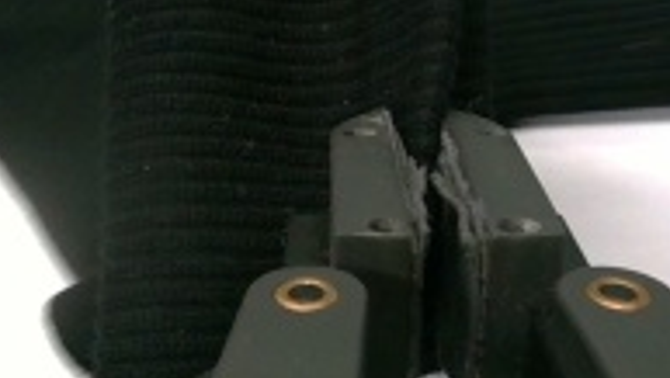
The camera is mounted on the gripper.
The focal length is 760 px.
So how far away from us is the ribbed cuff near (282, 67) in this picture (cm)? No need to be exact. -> 11 centimetres
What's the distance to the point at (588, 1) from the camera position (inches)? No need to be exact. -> 6 inches
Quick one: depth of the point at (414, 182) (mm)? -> 94 millimetres
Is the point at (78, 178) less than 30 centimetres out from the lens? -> yes
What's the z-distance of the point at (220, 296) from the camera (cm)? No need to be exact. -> 10 centimetres
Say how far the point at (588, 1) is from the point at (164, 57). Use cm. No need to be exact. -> 8 centimetres
